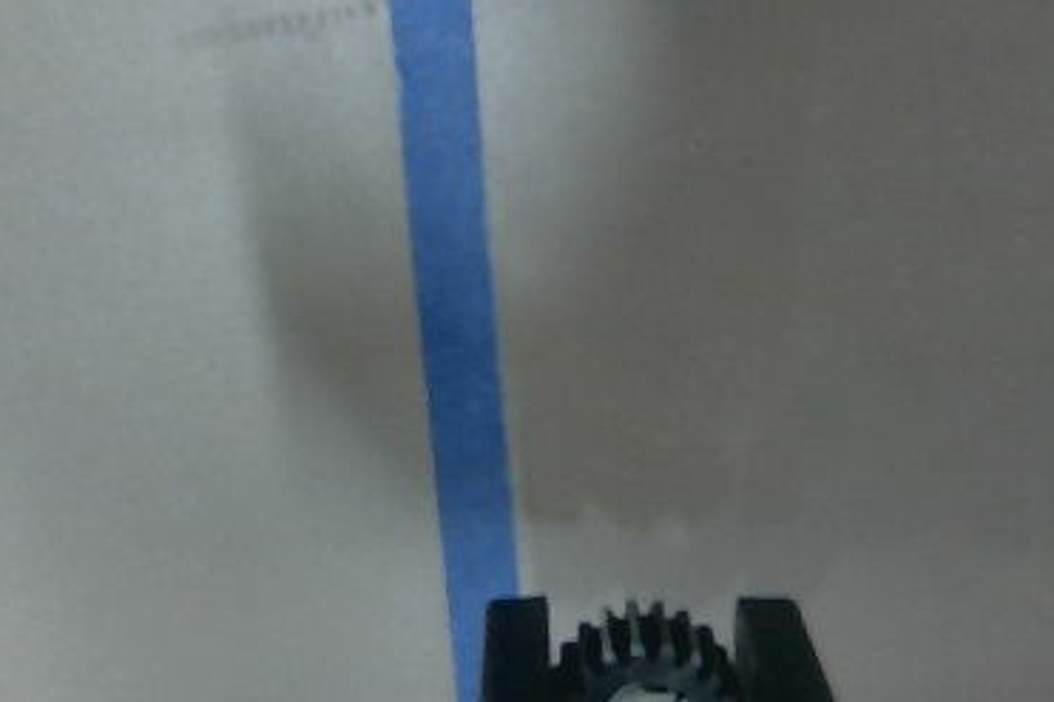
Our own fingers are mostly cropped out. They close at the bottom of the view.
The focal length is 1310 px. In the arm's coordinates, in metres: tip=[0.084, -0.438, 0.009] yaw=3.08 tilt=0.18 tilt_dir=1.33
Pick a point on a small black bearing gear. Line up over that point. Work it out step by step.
Small black bearing gear: pixel (649, 686)
Going straight down, the gripper lands at: (640, 678)
Error right in the image: about 0.001 m
Error up in the image: about 0.006 m
Image right, in the arm's axes = (cos(yaw), sin(yaw)) = (cos(3.08), sin(3.08)) = (-0.998, 0.062)
Image up, in the arm's axes = (-sin(yaw), cos(yaw)) = (-0.062, -0.998)
Move = error right * image right + error up * image up = 0.001 * (-0.998, 0.062) + 0.006 * (-0.062, -0.998) = (-0.001, -0.006) m
Goal = tip + move = (0.084, -0.438) + (-0.001, -0.006) = (0.083, -0.444) m
Distance to move = sqrt((-0.001)^2 + (-0.006)^2) = 0.006 m
Lined up before the move (within 0.02 m)? 0.006 < 0.02, so yes
